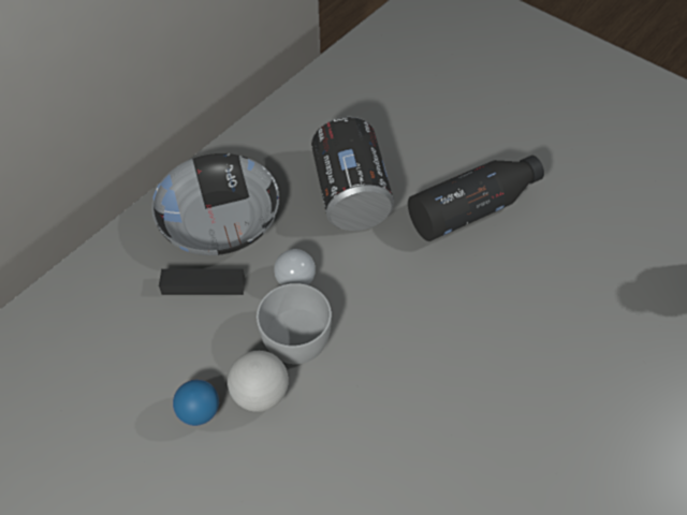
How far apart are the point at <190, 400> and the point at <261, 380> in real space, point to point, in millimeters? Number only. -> 67
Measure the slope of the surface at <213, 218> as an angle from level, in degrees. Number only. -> 0
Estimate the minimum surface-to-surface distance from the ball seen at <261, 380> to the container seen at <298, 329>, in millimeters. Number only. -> 7
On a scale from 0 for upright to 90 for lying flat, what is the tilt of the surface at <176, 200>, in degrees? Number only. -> 56
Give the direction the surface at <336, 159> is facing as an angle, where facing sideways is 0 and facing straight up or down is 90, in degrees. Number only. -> 62
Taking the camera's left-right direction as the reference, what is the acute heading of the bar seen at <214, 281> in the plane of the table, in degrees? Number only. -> 1
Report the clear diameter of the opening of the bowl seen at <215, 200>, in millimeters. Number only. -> 134
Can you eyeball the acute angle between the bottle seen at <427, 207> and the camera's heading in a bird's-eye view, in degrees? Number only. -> 62
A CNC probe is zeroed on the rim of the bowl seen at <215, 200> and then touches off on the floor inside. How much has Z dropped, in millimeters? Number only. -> 29
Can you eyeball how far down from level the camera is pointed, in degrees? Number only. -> 55
